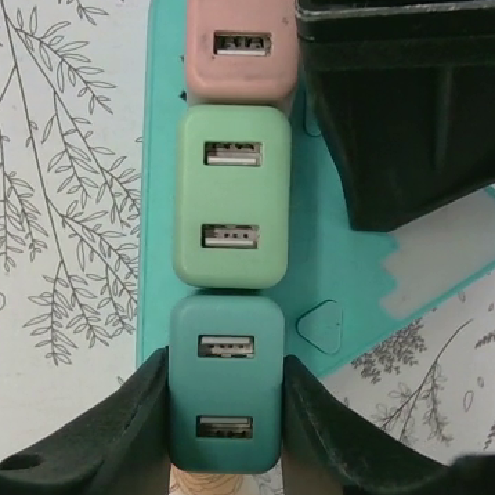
If a robot wrongly reported which side of the strip the teal plug @ <227, 382> is on, what did it report, right or left?
right

Pulling the strip to centre it in the picture: is the trailing edge its right or left side?
right

